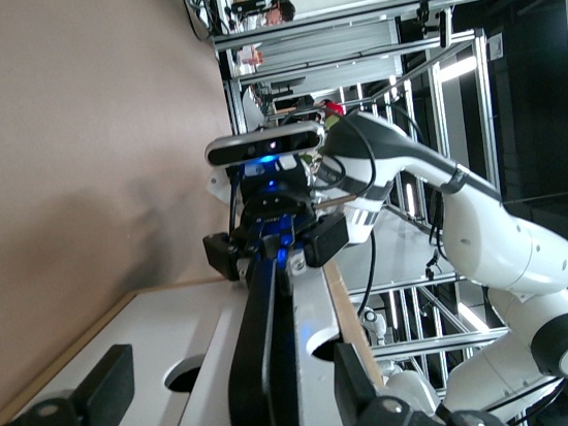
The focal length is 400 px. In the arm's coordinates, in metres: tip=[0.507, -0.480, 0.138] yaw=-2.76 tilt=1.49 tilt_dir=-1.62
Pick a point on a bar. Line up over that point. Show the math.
Bar: pixel (262, 345)
Spot straight below the gripper: (234, 356)
Gap right in the picture ≈ -0.006 m (measured parallel to the ground, though from here the point appears right of the landing spot)
Gap up in the picture ≈ -0.001 m
Picture right, in the arm's axes = (cos(yaw), sin(yaw)) = (cos(-2.76), sin(-2.76)) = (-0.928, -0.372)
Picture up, in the arm's axes = (-sin(yaw), cos(yaw)) = (0.372, -0.928)
Move = gap right × picture right + gap up × picture up = -0.006 × (-0.928, -0.372) + (-0.001) × (0.372, -0.928) = (0.005, 0.003) m
New position = tip + move = (0.507, -0.480) + (0.005, 0.003) = (0.512, -0.477) m
Distance to move = √(0.005² + 0.003²) = 0.006 m
Lined up before moving (within 0.02 m)? 0.006 < 0.02, so yes
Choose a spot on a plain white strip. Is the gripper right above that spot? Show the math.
Plain white strip: pixel (213, 377)
Spot straight below the gripper: (234, 356)
Gap right in the picture ≈ 0.042 m (measured parallel to the ground, though from here the point appears left of the landing spot)
Gap up in the picture ≈ 0.024 m (measured parallel to the ground, though from here the point appears below the landing spot)
Picture right, in the arm's axes = (cos(yaw), sin(yaw)) = (cos(-2.76), sin(-2.76)) = (-0.928, -0.372)
Picture up, in the arm's axes = (-sin(yaw), cos(yaw)) = (0.372, -0.928)
Move = gap right × picture right + gap up × picture up = 0.042 × (-0.928, -0.372) + 0.024 × (0.372, -0.928) = (-0.030, -0.038) m
New position = tip + move = (0.507, -0.480) + (-0.030, -0.038) = (0.477, -0.518) m
Distance to move = √((-0.030)² + (-0.038)²) = 0.048 m
Lined up (within 0.02 m)? 0.048 ≥ 0.02, so no
